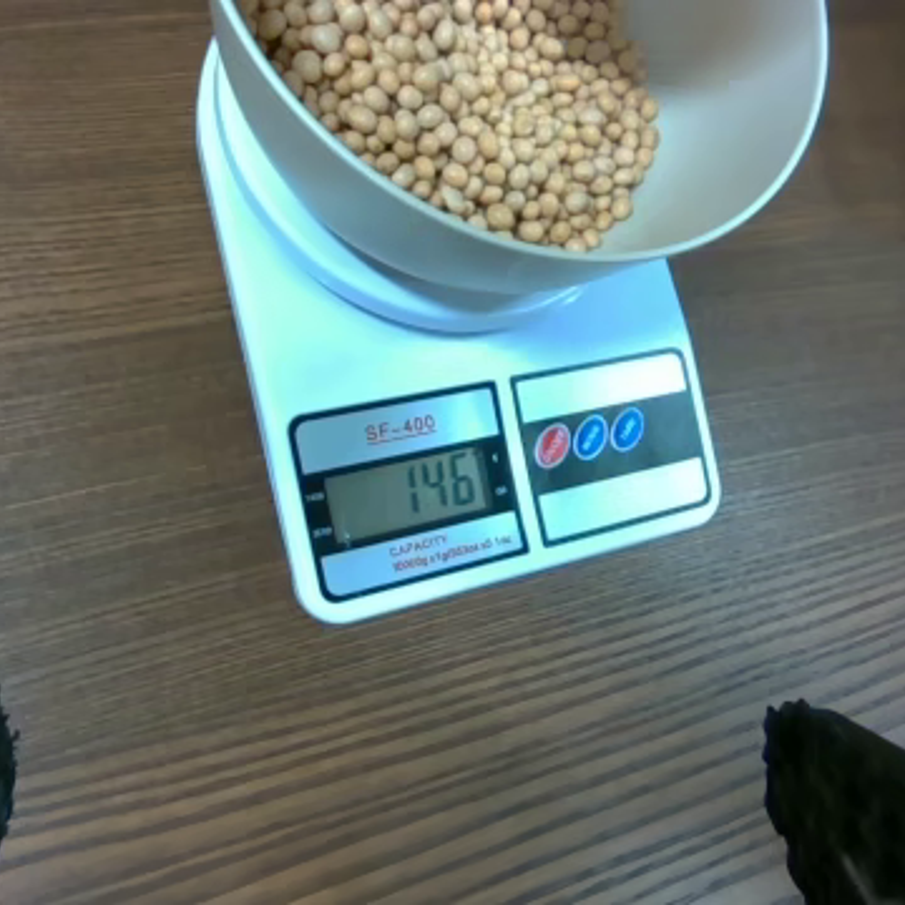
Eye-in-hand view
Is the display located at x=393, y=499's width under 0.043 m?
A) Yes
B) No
A) Yes
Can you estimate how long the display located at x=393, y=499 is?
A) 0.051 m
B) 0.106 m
A) 0.051 m
